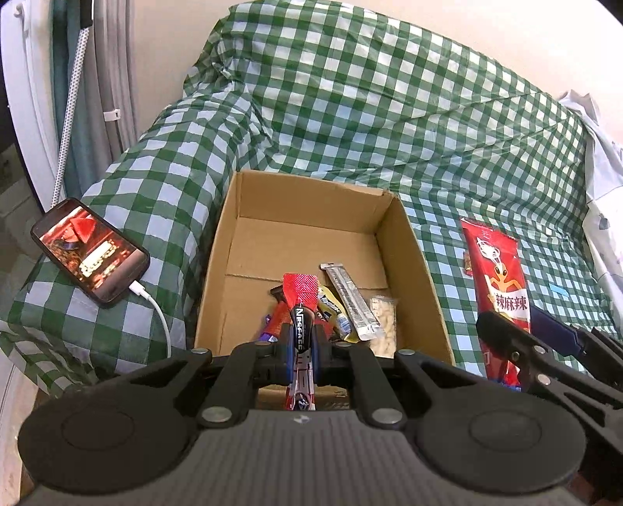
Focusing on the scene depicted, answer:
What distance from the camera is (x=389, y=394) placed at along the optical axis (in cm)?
6.7

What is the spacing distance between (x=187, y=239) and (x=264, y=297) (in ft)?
0.466

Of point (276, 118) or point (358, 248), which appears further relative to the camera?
point (276, 118)

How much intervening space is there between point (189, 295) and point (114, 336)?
0.419 ft

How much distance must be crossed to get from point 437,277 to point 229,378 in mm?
551

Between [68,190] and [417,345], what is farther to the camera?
[68,190]

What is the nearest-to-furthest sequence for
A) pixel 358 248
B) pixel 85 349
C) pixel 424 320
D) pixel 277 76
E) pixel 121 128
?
pixel 85 349, pixel 424 320, pixel 358 248, pixel 277 76, pixel 121 128

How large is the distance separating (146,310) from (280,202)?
0.990 feet

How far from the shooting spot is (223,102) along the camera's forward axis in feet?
1.775

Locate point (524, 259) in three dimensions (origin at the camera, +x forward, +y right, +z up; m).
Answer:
(0.635, 0.615, 0.002)

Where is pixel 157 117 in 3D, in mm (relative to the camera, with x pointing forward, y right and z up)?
(484, -297, 290)

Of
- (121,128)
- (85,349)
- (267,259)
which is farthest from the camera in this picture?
(121,128)

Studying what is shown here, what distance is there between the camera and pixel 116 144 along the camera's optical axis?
2.149 feet

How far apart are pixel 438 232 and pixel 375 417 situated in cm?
65.7

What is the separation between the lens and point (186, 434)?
49mm

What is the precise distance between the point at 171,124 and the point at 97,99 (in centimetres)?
38.2

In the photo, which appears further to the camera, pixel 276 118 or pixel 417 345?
pixel 276 118

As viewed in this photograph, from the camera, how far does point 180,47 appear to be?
66.8cm

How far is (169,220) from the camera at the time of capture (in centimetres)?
32.3

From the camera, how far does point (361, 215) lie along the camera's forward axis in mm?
510

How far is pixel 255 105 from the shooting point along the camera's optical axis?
62.1 centimetres

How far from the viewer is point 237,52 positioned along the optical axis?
558 millimetres

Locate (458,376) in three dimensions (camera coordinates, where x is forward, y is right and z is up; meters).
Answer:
(0.075, 0.047, -0.036)
